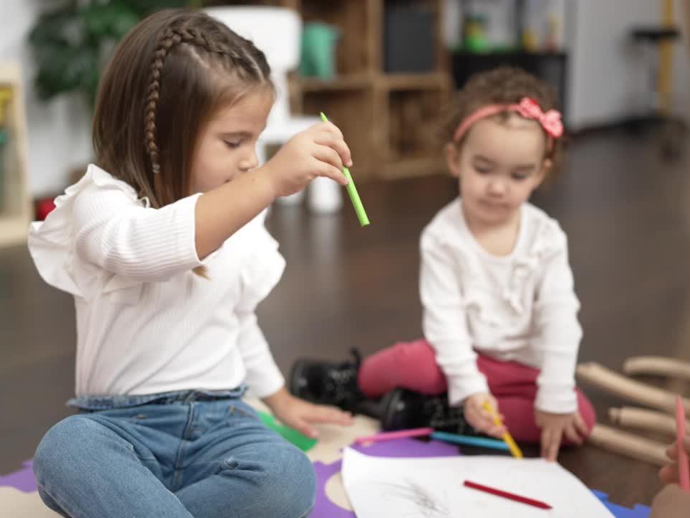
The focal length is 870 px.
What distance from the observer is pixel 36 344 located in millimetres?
1535

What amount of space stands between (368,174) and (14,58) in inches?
62.7

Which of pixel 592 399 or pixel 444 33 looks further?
pixel 444 33

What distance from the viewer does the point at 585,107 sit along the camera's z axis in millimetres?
6142

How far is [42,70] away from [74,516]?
2274 millimetres

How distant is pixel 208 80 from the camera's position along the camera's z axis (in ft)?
2.78

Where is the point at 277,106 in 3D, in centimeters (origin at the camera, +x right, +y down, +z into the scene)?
(-23, -52, 293)

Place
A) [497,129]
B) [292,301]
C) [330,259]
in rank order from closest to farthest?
[497,129]
[292,301]
[330,259]

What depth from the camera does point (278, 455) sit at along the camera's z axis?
0.85 m

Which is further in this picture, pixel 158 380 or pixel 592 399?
pixel 592 399

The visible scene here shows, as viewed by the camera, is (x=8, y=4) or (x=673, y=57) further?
(x=673, y=57)

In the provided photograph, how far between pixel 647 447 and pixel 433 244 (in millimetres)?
380

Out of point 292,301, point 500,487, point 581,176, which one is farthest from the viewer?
point 581,176

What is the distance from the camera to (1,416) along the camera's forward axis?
48.1 inches

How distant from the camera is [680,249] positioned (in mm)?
2380

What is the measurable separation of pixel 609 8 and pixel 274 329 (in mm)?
5358

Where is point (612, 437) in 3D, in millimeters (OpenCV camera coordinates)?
(344, 229, 1120)

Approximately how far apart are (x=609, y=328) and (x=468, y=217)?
1.90 feet

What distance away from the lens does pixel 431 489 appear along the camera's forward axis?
97cm

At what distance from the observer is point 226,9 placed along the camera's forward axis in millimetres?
2944

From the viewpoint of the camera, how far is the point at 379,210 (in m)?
3.01

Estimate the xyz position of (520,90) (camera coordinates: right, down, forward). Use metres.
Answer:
(0.24, -0.23, 1.19)

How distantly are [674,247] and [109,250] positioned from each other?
6.50 feet
